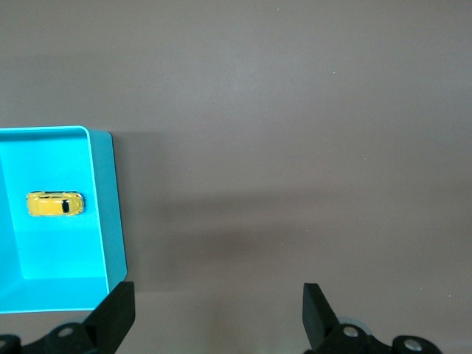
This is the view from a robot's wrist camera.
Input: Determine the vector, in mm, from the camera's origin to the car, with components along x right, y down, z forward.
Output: (-347, 48, 537)
